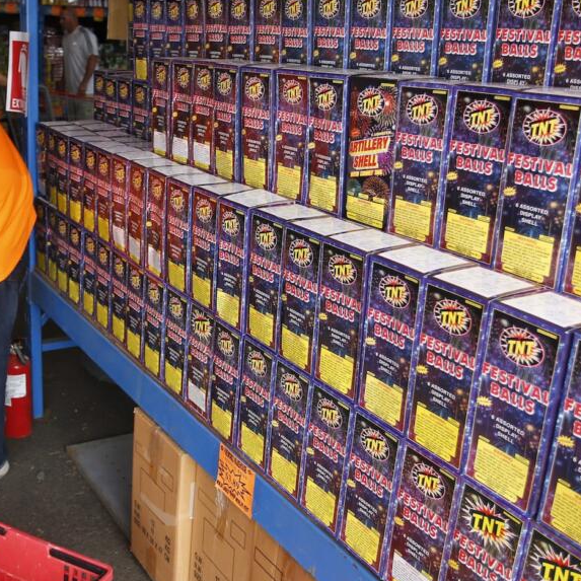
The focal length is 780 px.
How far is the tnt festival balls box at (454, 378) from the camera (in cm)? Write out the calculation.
Endpoints: (485, 267), (414, 443)
Actual size ≈ 30.9 cm
Size in the image = sqrt((485 - 414)^2 + (443 - 267)^2) = 190 px
Depth = focal length * actual size / size in the image = 780 * 30.9 / 190 = 126.9 cm
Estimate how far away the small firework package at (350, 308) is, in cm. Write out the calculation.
Endpoints: (372, 228), (318, 379)
Actual size ≈ 30.5 cm
Size in the image = sqrt((372 - 318)^2 + (379 - 228)^2) = 160 px
Depth = focal length * actual size / size in the image = 780 * 30.5 / 160 = 148.7 cm
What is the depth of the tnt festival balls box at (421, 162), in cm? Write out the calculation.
Endpoints: (429, 79), (408, 237)
Actual size ≈ 29.6 cm
Size in the image = sqrt((429 - 408)^2 + (237 - 79)^2) = 159 px
Depth = focal length * actual size / size in the image = 780 * 29.6 / 159 = 145.2 cm
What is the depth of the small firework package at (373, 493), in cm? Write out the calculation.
Endpoints: (379, 424), (355, 556)
Actual size ≈ 25.4 cm
Size in the image = sqrt((379 - 355)^2 + (556 - 424)^2) = 134 px
Depth = focal length * actual size / size in the image = 780 * 25.4 / 134 = 147.9 cm
